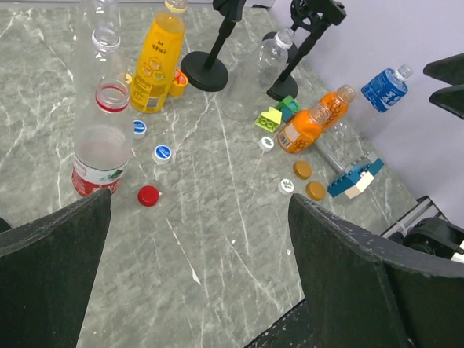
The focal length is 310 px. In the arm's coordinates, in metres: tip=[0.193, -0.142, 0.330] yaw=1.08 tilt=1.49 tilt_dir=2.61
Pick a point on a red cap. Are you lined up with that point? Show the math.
Red cap: pixel (148, 194)
Going straight down, the gripper lands at: (112, 304)
Gap right in the picture ≈ 0.023 m
Gap up in the picture ≈ 0.156 m
Picture right, in the arm's axes = (cos(yaw), sin(yaw)) = (cos(1.08), sin(1.08)) = (0.471, 0.882)
Picture up, in the arm's axes = (-sin(yaw), cos(yaw)) = (-0.882, 0.471)
Move = gap right × picture right + gap up × picture up = 0.023 × (0.471, 0.882) + 0.156 × (-0.882, 0.471) = (-0.127, 0.094) m
Target = tip + move = (0.193, -0.142) + (-0.127, 0.094) = (0.066, -0.048) m
Distance to move = √((-0.127)² + 0.094²) = 0.158 m
Lined up (within 0.02 m)? 0.158 ≥ 0.02, so no
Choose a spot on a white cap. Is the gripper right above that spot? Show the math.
White cap: pixel (162, 153)
Going straight down, the gripper lands at: (112, 304)
Gap right in the picture ≈ 0.036 m
Gap up in the picture ≈ 0.234 m
Picture right, in the arm's axes = (cos(yaw), sin(yaw)) = (cos(1.08), sin(1.08)) = (0.471, 0.882)
Picture up, in the arm's axes = (-sin(yaw), cos(yaw)) = (-0.882, 0.471)
Move = gap right × picture right + gap up × picture up = 0.036 × (0.471, 0.882) + 0.234 × (-0.882, 0.471) = (-0.189, 0.142) m
Target = tip + move = (0.193, -0.142) + (-0.189, 0.142) = (0.004, 0.000) m
Distance to move = √((-0.189)² + 0.142²) = 0.236 m
Lined up (within 0.02 m)? 0.236 ≥ 0.02, so no
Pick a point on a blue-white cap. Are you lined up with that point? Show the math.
Blue-white cap: pixel (140, 127)
Going straight down, the gripper lands at: (112, 304)
Gap right in the picture ≈ -0.008 m (as if seen from straight overhead; perspective puts the point's pixel right of the landing spot)
Gap up in the picture ≈ 0.276 m
Picture right, in the arm's axes = (cos(yaw), sin(yaw)) = (cos(1.08), sin(1.08)) = (0.471, 0.882)
Picture up, in the arm's axes = (-sin(yaw), cos(yaw)) = (-0.882, 0.471)
Move = gap right × picture right + gap up × picture up = -0.008 × (0.471, 0.882) + 0.276 × (-0.882, 0.471) = (-0.247, 0.123) m
Target = tip + move = (0.193, -0.142) + (-0.247, 0.123) = (-0.054, -0.019) m
Distance to move = √((-0.247)² + 0.123²) = 0.276 m
Lined up (within 0.02 m)? 0.276 ≥ 0.02, so no
